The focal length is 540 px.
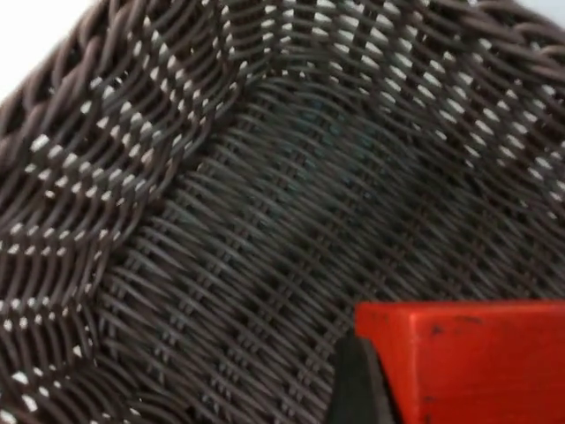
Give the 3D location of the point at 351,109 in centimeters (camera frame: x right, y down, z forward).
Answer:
(2.6, -4.3, 19.8)

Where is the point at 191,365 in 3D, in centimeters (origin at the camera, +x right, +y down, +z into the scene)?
(-3.0, 4.6, 17.9)

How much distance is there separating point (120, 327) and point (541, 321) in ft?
0.442

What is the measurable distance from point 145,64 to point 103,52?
1.6 cm

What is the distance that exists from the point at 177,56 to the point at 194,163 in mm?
38

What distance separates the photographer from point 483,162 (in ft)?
0.616

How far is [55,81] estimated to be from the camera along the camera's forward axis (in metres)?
0.145

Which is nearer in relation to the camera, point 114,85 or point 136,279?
point 114,85

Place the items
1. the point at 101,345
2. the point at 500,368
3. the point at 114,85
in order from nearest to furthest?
the point at 500,368
the point at 114,85
the point at 101,345

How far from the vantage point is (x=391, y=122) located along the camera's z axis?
0.195 meters

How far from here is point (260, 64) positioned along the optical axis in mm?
196

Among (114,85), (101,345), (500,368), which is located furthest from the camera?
(101,345)

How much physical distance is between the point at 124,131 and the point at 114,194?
22 millimetres

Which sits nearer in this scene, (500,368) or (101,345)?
(500,368)

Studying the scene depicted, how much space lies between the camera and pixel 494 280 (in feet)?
0.618

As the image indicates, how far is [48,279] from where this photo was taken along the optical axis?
0.168 metres

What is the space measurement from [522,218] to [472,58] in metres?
0.061

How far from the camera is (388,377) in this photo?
0.298 ft

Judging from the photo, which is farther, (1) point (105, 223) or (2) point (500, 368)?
(1) point (105, 223)

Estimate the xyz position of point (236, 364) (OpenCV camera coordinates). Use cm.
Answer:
(-1.5, 4.6, 17.9)

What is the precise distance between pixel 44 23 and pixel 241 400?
0.164 m

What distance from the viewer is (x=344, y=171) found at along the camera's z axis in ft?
0.633

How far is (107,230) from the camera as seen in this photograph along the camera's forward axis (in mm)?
181
